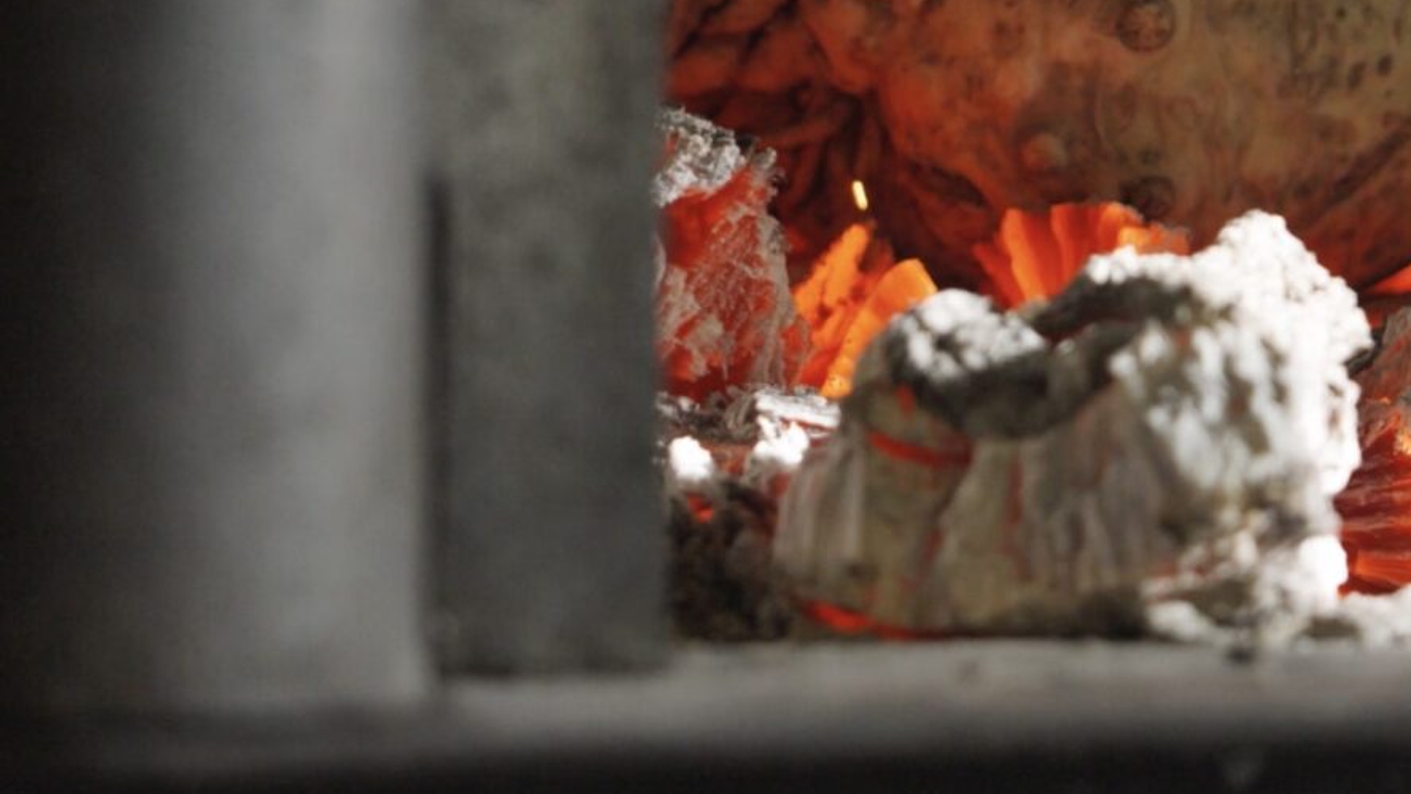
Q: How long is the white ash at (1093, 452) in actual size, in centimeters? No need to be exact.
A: 7 cm.
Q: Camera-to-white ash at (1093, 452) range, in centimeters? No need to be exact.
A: 41 cm.
